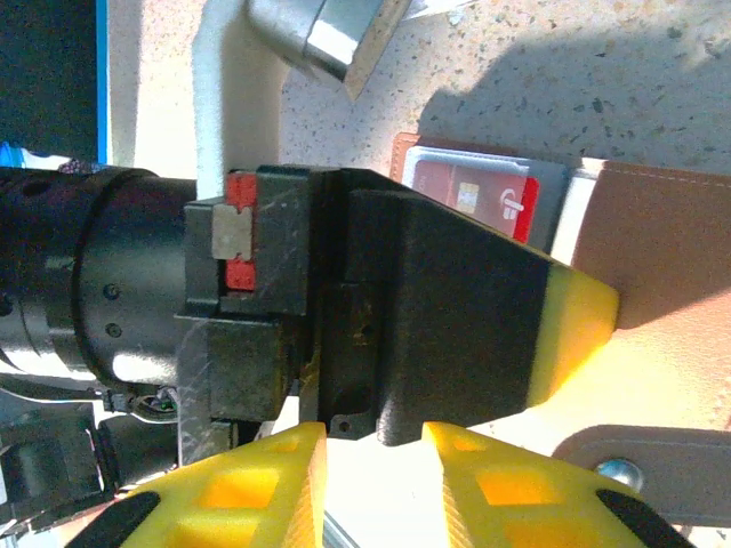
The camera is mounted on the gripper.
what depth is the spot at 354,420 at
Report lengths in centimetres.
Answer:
11.0 cm.
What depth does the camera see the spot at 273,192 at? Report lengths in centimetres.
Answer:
7.0 cm.
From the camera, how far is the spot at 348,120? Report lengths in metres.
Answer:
0.230 m.
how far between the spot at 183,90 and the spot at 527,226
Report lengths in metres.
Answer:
0.320 m.
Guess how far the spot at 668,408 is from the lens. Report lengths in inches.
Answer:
5.6 in.
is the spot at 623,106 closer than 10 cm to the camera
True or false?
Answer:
False.
